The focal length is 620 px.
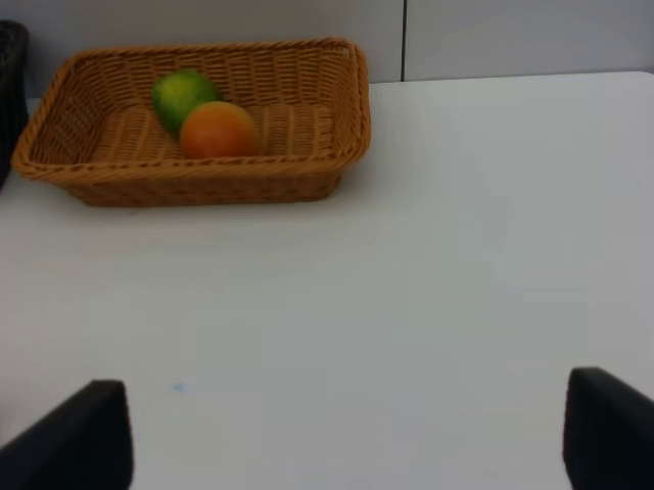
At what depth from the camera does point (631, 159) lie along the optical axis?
1.861 feet

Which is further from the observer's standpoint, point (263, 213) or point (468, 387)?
point (263, 213)

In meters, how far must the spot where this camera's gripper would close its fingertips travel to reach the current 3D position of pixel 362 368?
0.319

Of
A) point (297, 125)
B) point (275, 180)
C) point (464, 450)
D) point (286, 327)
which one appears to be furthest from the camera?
point (297, 125)

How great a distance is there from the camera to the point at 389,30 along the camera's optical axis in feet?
2.074

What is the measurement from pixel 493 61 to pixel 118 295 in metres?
0.441

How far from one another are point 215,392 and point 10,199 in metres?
0.293

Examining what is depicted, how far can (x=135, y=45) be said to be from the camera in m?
0.649

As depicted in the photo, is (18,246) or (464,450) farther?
(18,246)

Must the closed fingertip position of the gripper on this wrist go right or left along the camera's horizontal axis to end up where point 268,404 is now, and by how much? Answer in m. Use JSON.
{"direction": "left", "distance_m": 0.043}

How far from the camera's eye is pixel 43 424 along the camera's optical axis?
0.099 metres

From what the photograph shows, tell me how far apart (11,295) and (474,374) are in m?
0.358

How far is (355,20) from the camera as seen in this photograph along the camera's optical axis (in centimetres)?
62.6

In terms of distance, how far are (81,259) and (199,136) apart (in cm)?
14.1

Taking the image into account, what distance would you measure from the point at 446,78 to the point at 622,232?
25.9cm

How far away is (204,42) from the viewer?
0.646 m

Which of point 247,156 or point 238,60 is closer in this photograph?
point 247,156

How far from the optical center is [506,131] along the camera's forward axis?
604 mm

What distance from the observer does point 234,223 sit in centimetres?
53.7

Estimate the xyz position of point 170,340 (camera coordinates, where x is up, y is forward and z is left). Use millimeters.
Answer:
(-69, 457, 116)

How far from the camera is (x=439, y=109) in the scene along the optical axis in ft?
2.079

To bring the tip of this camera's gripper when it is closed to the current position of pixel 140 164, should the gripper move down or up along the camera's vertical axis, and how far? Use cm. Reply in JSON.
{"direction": "up", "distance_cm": 9.5}

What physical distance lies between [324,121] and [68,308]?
29.3 centimetres

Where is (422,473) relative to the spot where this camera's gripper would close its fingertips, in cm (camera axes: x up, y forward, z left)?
(-10.8, 26.2, -5.4)

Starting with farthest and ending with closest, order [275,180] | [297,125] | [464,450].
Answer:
[297,125]
[275,180]
[464,450]

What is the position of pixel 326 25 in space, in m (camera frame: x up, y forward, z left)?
(0.223, 0.630, 0.003)

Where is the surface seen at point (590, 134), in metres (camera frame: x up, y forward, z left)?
(0.106, 0.595, -0.247)
